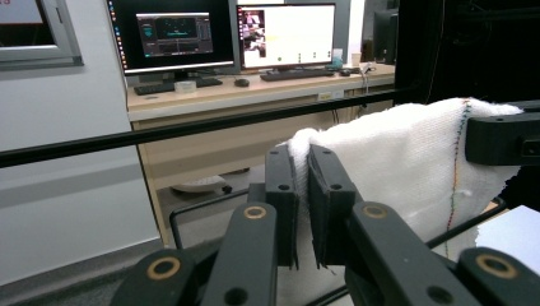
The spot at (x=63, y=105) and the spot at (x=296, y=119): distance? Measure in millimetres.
1046 millimetres
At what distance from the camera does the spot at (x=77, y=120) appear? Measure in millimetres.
1042 millimetres
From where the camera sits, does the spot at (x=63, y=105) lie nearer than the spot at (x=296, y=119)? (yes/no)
Yes
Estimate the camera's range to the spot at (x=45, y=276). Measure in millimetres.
1188 millimetres
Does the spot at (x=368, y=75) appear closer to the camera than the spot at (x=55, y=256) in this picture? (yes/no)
No
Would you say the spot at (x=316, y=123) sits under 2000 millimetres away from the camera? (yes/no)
Yes
